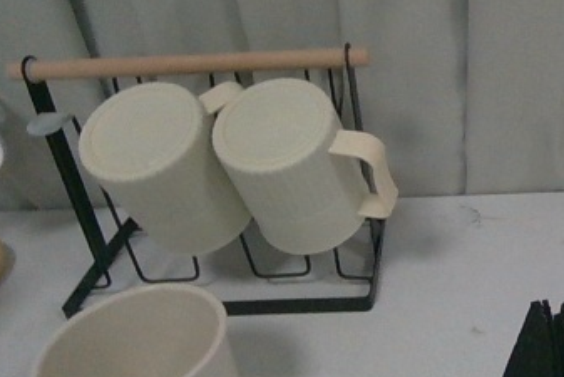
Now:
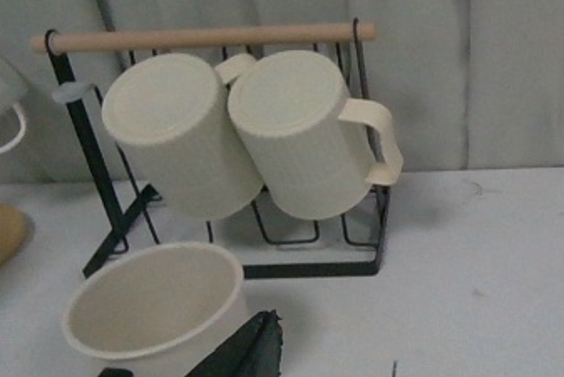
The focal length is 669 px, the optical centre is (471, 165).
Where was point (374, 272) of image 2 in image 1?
[367, 307]
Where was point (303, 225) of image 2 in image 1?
[294, 259]
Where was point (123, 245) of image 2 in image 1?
[105, 279]
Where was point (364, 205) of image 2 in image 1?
[357, 236]
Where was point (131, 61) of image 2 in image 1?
[114, 87]
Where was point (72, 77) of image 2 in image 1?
[51, 106]
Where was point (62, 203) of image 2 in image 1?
[44, 232]
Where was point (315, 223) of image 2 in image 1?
[306, 257]
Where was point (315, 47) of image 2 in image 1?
[306, 74]
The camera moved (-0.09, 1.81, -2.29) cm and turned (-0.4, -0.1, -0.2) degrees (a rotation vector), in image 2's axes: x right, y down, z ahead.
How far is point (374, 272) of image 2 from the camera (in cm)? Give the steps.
In image 1: (367, 307)
Lens distortion: small
With the camera's turn undone = (367, 307) rotated by (0.4, 0.1, 0.2) degrees = (368, 302)
Disparity in y = 302 − 272 = 30 px
Pixels from centre = 302 − 165 = 137 px
Depth = (focal length × move down − pixels from centre × move ahead) ÷ disparity = (669 × 1.81 − 137 × (-2.29)) ÷ 30 = (1210.89 − (-313.73)) ÷ 30 = 1524.62 ÷ 30 = 50.8 cm
